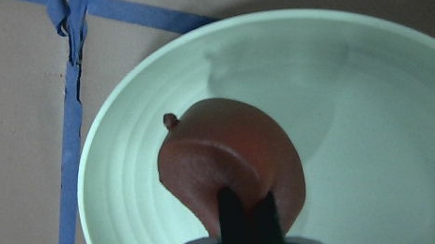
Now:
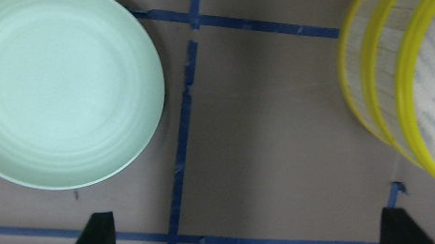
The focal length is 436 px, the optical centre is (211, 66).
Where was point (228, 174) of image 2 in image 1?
out of view
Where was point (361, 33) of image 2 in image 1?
out of view
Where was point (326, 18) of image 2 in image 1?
out of view
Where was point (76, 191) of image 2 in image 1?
out of view
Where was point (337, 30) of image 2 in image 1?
out of view
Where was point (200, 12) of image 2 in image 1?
out of view
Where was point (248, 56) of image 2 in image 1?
out of view
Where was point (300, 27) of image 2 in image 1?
out of view
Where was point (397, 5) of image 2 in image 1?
out of view
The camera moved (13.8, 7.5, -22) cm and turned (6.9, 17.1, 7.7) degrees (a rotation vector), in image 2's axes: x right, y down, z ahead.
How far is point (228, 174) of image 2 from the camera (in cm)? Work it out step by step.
Same point in image 1: out of view, so can't triangulate
Depth: about 46.5 cm
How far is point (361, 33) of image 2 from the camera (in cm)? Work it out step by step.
Same point in image 1: out of view, so can't triangulate
Depth: about 40.4 cm
